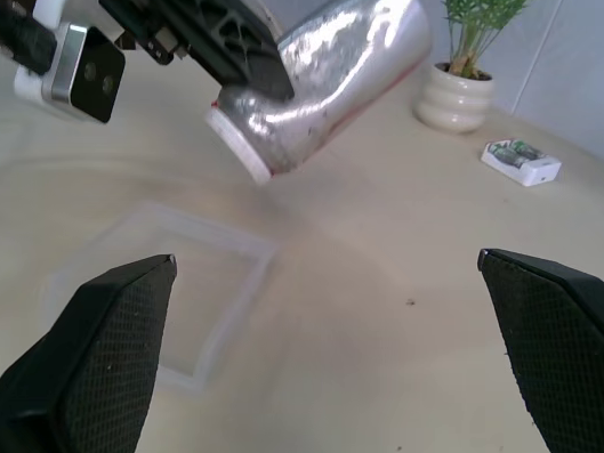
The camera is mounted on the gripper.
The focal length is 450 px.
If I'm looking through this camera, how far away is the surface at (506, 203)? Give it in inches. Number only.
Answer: 19.1
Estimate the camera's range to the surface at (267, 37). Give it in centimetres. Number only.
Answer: 19.1
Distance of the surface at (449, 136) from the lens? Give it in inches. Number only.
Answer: 24.5
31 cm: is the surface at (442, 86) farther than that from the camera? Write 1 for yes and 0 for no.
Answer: 1
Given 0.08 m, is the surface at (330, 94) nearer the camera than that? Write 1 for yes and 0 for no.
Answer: 0
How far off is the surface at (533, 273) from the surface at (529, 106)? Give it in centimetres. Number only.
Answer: 74.4
